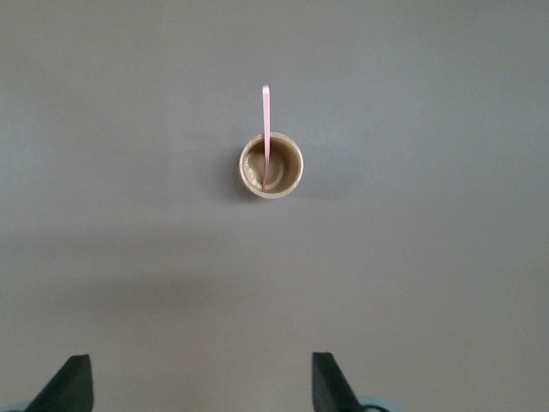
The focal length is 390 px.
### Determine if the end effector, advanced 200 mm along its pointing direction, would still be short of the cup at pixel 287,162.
Yes.

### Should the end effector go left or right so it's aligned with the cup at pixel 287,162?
Should be right.

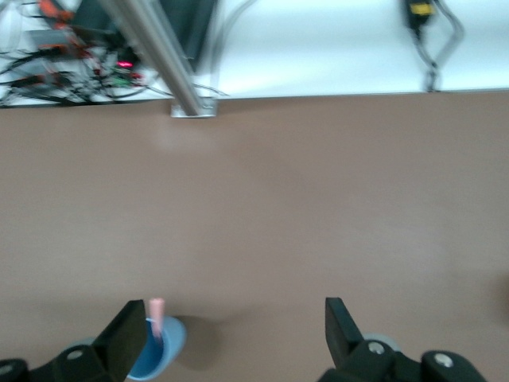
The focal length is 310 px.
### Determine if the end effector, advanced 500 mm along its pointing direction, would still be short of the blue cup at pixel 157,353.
No.

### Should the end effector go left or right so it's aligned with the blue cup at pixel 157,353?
Should be left.

